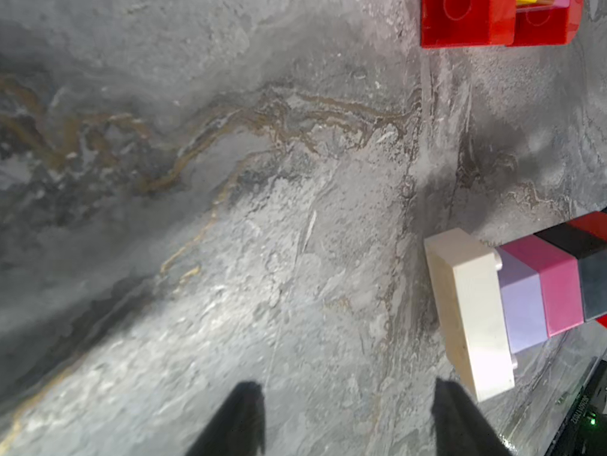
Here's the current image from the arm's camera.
- Left or right of the claw is the pink lego brick at column 557, row 267?
- right
- Along the approach vector, what's the offset from the TCP to the pink lego brick at column 557, row 267, in m?
- 0.077 m
